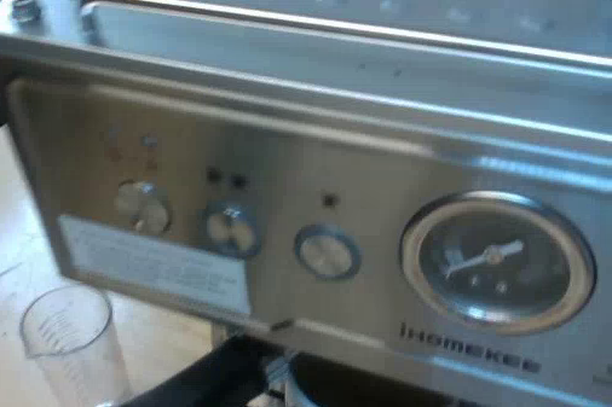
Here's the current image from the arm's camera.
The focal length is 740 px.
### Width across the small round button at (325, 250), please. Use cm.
1.8 cm

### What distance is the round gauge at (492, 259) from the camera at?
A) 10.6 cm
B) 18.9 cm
B

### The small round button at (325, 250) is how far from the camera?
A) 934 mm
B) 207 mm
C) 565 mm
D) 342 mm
B

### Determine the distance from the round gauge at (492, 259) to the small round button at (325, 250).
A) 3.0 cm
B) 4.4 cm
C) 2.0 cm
B

